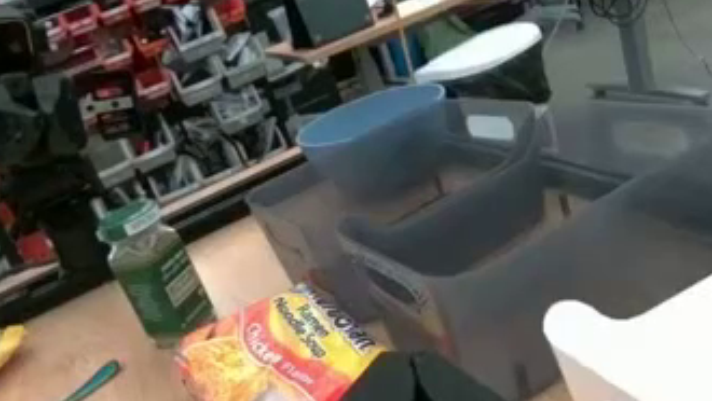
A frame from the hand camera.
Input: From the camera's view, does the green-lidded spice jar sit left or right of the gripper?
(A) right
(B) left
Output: (B) left
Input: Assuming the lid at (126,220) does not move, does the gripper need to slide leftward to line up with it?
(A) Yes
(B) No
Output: (A) Yes
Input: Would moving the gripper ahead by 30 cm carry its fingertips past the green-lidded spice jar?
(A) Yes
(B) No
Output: (B) No
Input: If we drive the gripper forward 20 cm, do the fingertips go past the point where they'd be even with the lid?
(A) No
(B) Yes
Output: (A) No
